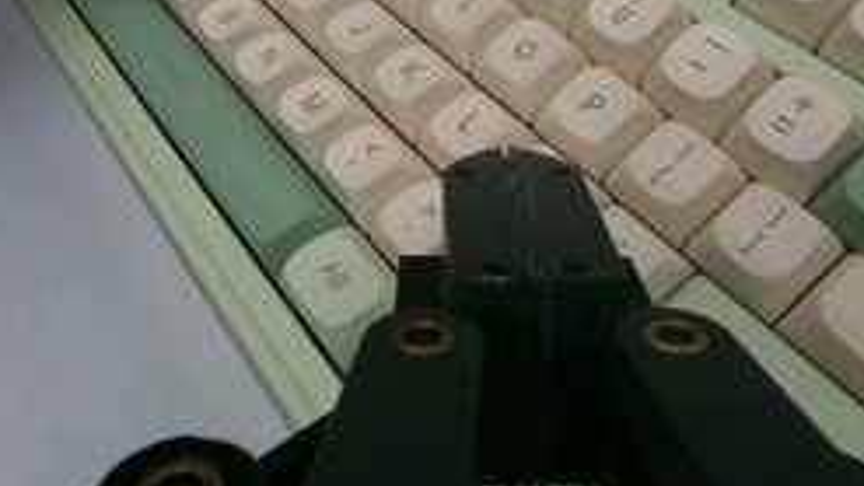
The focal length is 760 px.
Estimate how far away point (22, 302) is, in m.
0.18
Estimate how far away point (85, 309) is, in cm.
17.5
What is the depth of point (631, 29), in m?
0.14
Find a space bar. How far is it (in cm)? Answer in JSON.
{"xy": [274, 201], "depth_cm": 14.6}
